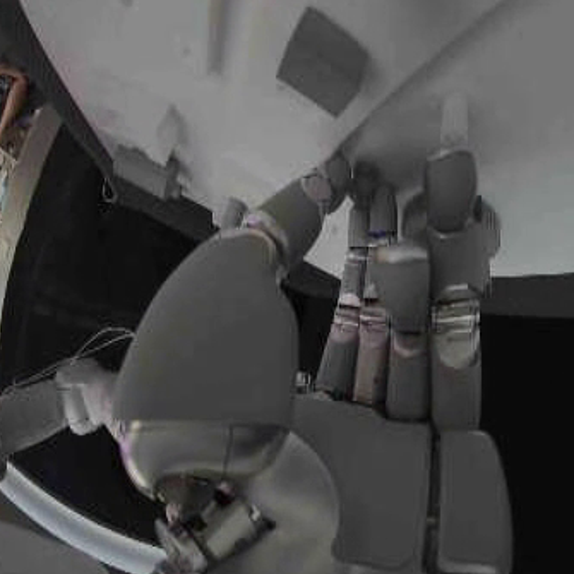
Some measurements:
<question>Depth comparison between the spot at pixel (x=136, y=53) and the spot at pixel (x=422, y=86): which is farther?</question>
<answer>the spot at pixel (x=136, y=53)</answer>
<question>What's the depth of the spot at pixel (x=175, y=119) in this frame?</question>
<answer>12.9 cm</answer>
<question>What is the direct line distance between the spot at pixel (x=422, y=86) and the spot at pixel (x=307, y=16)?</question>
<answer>4.0 cm</answer>
